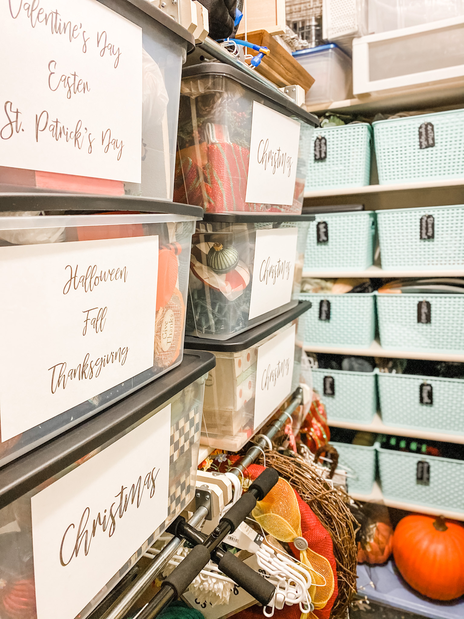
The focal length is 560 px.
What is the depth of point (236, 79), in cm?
104.5
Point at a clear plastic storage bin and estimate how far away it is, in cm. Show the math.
Position in the image: (232, 140)
Edges: (210, 62), (255, 211)
Size in pixels = √((255 - 210)² + (211 - 62)²) = 156 px
Physical size ≈ 30.0 cm
Distance = focal length × physical size / size in pixels = 560 × 30.0 / 156 = 107.7 cm
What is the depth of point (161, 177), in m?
0.941
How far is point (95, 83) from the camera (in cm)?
77.7
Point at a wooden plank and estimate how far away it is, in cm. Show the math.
Position in the image: (278, 62)
Edges: (247, 33), (307, 90)
Size in pixels = √((307 - 247)² + (90 - 33)²) = 83 px
Physical size ≈ 21.3 cm
Distance = focal length × physical size / size in pixels = 560 × 21.3 / 83 = 143.7 cm
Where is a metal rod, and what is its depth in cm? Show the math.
Position in the image: (268, 434)
Edges: (234, 474), (302, 391)
Size in pixels = √((302 - 234)² + (474 - 391)²) = 107 px
Physical size ≈ 27.3 cm
Distance = focal length × physical size / size in pixels = 560 × 27.3 / 107 = 142.9 cm
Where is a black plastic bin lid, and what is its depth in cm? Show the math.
Position in the image: (252, 86)
Edges: (191, 65), (318, 118)
Size in pixels = √((318 - 191)² + (118 - 65)²) = 138 px
Physical size ≈ 26.5 cm
Distance = focal length × physical size / size in pixels = 560 × 26.5 / 138 = 107.5 cm
